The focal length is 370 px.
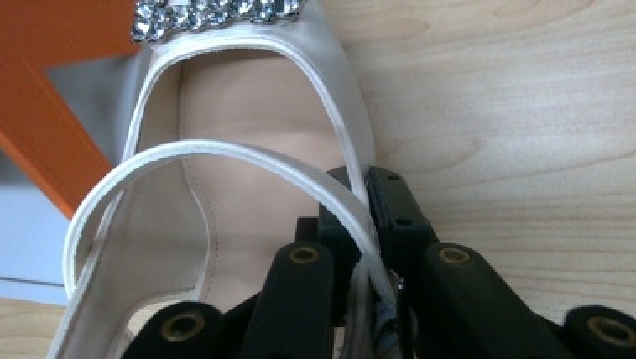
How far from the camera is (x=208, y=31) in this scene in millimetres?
110

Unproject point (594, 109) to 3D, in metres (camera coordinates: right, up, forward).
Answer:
(0.110, 0.028, 0.143)

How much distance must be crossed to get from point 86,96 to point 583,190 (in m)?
0.251

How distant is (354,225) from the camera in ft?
0.268

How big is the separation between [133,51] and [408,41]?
14.4cm

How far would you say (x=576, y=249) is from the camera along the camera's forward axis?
0.137m

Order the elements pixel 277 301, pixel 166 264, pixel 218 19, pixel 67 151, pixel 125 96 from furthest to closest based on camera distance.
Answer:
pixel 125 96, pixel 67 151, pixel 166 264, pixel 218 19, pixel 277 301

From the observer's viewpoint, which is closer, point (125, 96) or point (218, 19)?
point (218, 19)

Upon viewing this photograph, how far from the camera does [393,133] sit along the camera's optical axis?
0.165 meters

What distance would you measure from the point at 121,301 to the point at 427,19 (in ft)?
0.553

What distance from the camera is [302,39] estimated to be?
4.20 inches

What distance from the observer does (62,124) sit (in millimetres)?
160

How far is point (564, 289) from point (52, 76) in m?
0.288

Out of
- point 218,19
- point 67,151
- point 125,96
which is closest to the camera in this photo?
point 218,19

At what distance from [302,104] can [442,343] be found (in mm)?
110

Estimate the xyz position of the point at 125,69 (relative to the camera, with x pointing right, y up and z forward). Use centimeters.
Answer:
(-10.8, 6.1, 20.4)

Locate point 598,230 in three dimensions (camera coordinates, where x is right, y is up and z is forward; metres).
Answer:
(0.106, -0.019, 0.136)

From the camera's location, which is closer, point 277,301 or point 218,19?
point 277,301

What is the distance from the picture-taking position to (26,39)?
0.147 m

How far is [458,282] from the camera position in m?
0.065

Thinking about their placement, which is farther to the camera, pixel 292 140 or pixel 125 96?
pixel 125 96

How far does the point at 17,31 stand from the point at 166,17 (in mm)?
76

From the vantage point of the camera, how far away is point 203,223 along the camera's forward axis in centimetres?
16.2
